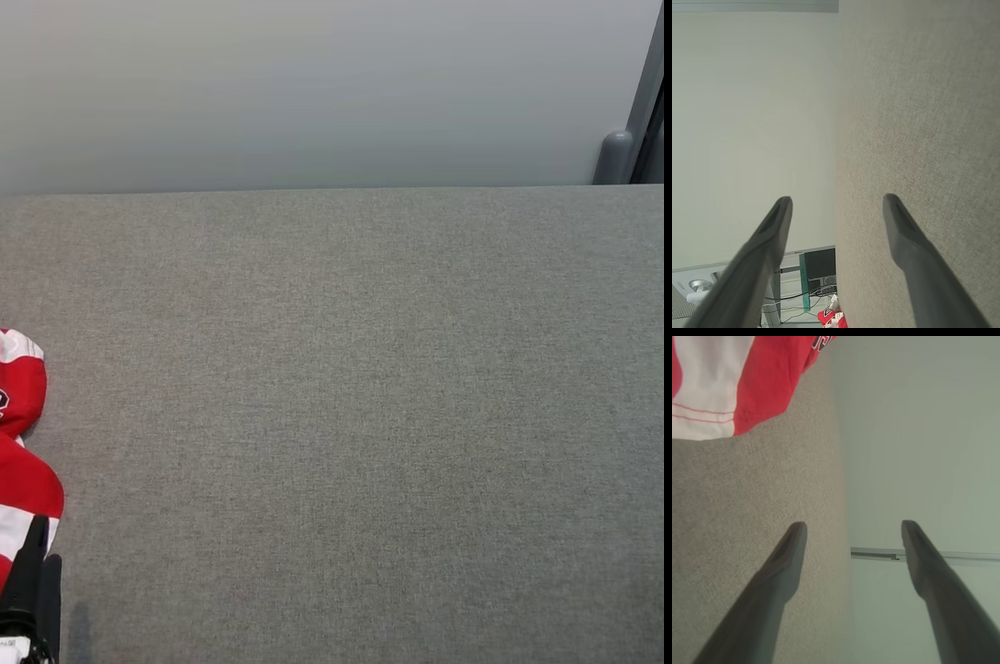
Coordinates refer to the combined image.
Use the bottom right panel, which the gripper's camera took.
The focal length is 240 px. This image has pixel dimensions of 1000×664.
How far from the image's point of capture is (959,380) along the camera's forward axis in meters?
0.619

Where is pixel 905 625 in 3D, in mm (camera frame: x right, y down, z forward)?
(325, 585, 1048)

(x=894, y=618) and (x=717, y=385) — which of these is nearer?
(x=717, y=385)

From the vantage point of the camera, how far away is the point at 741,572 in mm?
168

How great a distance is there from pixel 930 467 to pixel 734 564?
696 millimetres

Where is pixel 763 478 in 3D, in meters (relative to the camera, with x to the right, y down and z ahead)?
(-0.054, -0.016, 0.186)

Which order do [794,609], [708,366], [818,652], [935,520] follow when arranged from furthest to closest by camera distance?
[935,520], [818,652], [794,609], [708,366]

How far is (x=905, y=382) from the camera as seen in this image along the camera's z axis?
0.651 meters

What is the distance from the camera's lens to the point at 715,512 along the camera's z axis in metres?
0.146

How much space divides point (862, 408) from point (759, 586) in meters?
0.707

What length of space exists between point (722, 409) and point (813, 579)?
210 millimetres

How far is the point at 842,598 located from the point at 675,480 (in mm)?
364

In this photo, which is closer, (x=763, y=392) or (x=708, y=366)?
(x=708, y=366)

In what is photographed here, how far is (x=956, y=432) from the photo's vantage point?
674mm

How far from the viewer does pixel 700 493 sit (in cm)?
13.7

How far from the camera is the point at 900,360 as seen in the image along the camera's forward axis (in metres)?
0.632

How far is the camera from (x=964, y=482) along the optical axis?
0.729m
